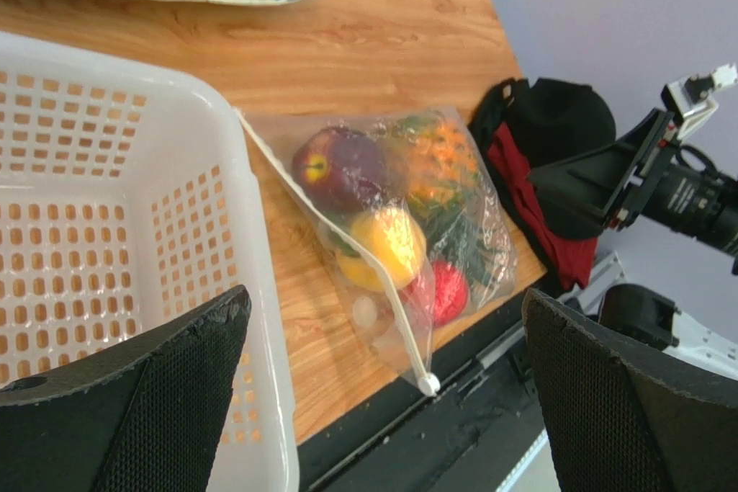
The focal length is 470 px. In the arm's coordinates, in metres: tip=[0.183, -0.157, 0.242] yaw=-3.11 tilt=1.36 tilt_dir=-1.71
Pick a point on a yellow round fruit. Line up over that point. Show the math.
Yellow round fruit: at (385, 230)
Going straight down, the gripper lands at: (170, 371)
Gap right in the picture: about 0.131 m
Gap up in the picture: about 0.122 m
Picture right, in the arm's axes = (cos(yaw), sin(yaw)) = (cos(-3.11), sin(-3.11)) = (-1.000, -0.032)
Picture up, in the arm's axes = (-sin(yaw), cos(yaw)) = (0.032, -1.000)
Move = gap right * picture right + gap up * picture up = 0.131 * (-1.000, -0.032) + 0.122 * (0.032, -1.000) = (-0.127, -0.126) m
New position = tip + move = (0.183, -0.157) + (-0.127, -0.126) = (0.056, -0.283) m
Distance to move = sqrt((-0.127)^2 + (-0.126)^2) = 0.179 m
Lined up to begin with (within 0.02 m)? 0.179 >= 0.02, so no
